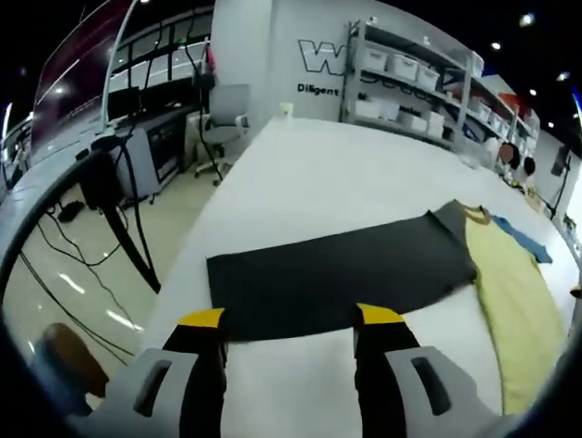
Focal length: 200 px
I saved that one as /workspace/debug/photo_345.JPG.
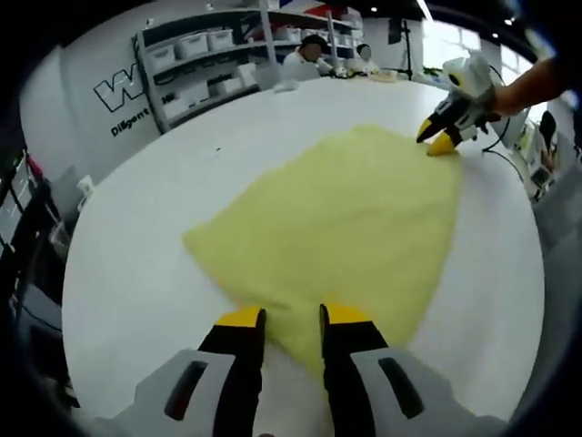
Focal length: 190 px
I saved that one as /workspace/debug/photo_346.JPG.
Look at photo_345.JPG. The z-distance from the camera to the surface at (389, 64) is 1.42 metres.
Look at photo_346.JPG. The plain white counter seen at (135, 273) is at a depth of 0.16 metres.
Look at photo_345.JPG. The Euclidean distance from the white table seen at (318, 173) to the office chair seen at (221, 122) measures 1.99 metres.
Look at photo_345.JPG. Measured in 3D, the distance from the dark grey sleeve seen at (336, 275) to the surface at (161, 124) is 1.98 metres.
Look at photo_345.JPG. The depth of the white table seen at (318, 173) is 0.37 metres.
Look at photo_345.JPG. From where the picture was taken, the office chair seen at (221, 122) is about 1.89 metres away.
